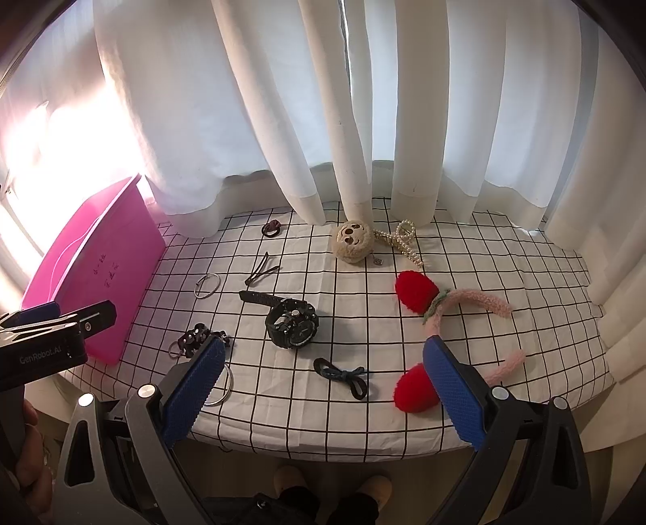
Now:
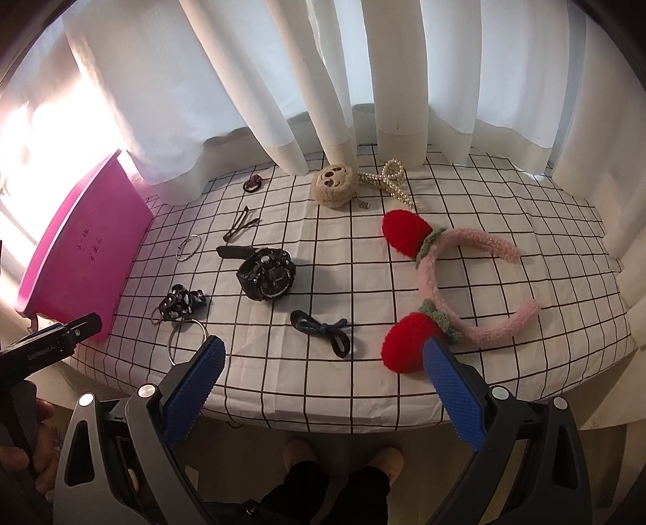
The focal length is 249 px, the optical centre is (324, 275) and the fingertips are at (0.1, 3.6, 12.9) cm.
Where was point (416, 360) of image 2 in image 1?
[423, 401]
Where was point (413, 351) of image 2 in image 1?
[420, 394]
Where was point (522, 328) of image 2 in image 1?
[509, 374]
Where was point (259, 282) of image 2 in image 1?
[289, 333]
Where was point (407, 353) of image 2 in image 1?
[415, 396]
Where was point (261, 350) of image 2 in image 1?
[285, 392]
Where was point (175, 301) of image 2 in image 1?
[198, 340]
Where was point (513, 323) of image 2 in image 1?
[502, 370]
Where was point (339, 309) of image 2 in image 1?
[356, 358]
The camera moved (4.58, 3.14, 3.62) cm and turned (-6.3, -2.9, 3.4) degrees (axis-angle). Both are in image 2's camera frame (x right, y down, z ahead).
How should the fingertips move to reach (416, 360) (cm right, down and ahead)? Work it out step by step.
In image 1: (423, 401)
Lens distortion: too large to triangulate
Depth by eye ≈ 21.1 cm
Right of the camera ≈ 8.6 cm
Down from the camera ≈ 7.9 cm
Offset = (right, down, depth) − fingertips = (8.6, 7.9, 21.1) − (0.1, 3.6, 12.9) = (8.5, 4.3, 8.2) cm
Between the fingers? no
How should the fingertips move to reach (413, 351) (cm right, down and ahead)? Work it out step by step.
In image 1: (420, 394)
Lens distortion: too large to triangulate
Depth by eye ≈ 21.1 cm
Right of the camera ≈ 8.2 cm
Down from the camera ≈ 7.0 cm
Offset = (right, down, depth) − fingertips = (8.2, 7.0, 21.1) − (0.1, 3.6, 12.9) = (8.1, 3.4, 8.2) cm
Between the fingers? no
